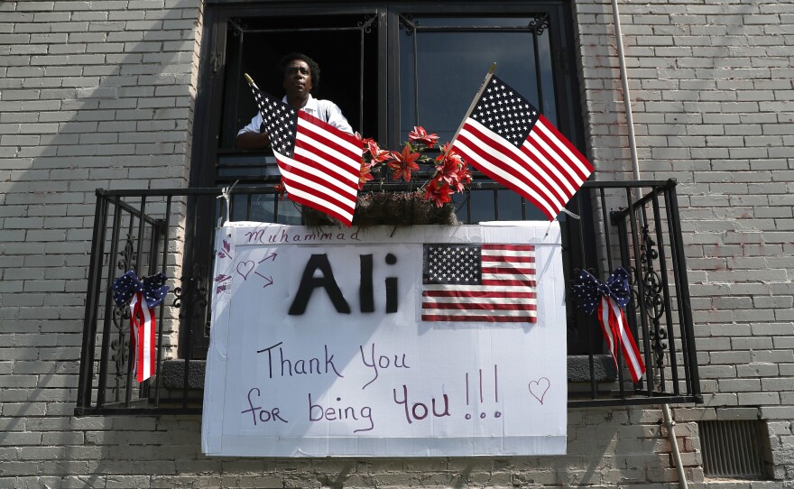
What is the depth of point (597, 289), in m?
3.836
